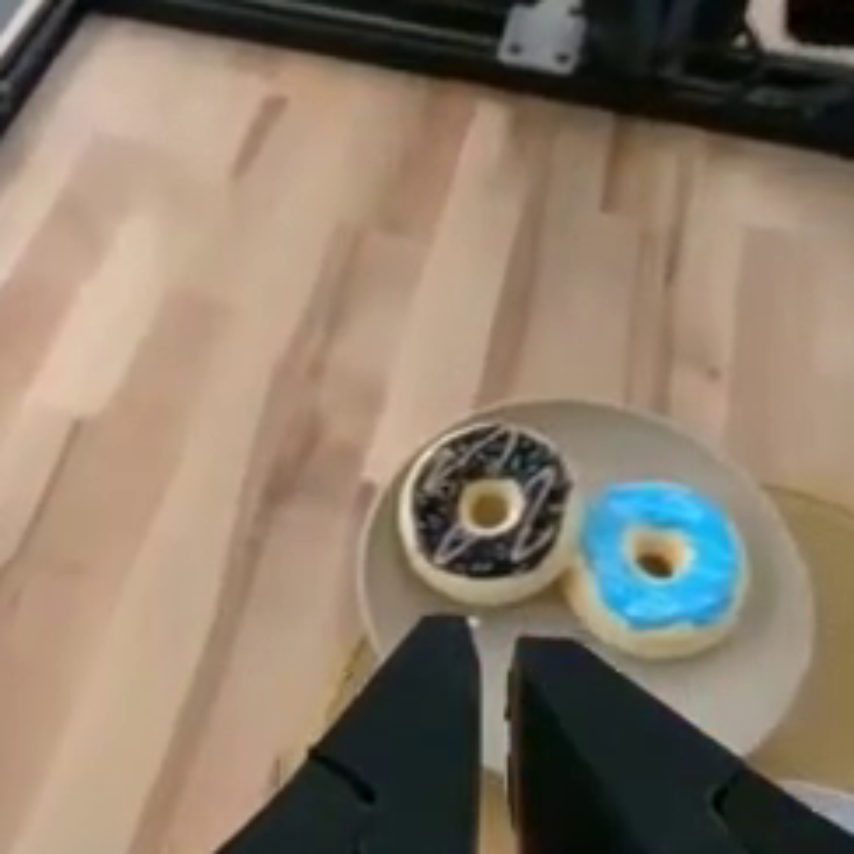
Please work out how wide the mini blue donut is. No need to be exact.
I'd put it at 7 cm.
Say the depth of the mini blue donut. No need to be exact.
Looks like 49 cm.
